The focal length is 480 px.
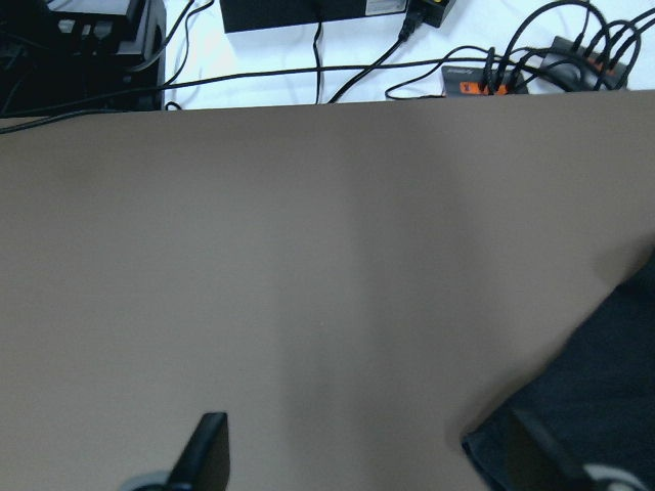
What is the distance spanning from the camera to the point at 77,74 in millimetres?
514

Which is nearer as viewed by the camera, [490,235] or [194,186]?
[490,235]

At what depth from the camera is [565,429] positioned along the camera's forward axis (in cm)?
31.1

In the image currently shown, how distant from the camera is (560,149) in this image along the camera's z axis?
414 millimetres

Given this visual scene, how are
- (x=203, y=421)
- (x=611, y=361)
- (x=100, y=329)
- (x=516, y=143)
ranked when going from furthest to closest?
1. (x=516, y=143)
2. (x=100, y=329)
3. (x=611, y=361)
4. (x=203, y=421)

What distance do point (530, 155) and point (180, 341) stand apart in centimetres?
32.9

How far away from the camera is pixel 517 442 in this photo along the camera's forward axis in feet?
0.433

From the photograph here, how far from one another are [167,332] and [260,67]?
0.341 meters

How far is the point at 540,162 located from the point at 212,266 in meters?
0.293

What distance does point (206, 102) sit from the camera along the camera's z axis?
53.7cm

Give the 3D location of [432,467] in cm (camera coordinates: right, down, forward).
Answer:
(6.6, 14.0, 30.2)

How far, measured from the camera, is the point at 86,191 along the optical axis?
439 millimetres

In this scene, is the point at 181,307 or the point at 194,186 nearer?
the point at 181,307

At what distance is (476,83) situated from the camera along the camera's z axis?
521 millimetres

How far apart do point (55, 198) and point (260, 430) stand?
0.951 feet

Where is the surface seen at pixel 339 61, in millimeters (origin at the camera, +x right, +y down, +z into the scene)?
(13, -216, 552)

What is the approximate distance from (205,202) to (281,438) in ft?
0.702

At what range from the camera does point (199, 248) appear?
0.400 m

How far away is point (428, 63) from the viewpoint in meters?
0.537

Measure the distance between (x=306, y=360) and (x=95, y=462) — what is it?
0.511ft

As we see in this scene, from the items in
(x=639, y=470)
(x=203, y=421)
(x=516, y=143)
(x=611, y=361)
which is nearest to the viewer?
(x=203, y=421)

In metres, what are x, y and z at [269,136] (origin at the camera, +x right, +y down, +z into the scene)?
(-0.055, -0.105, 0.450)

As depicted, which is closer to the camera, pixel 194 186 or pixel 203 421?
pixel 203 421
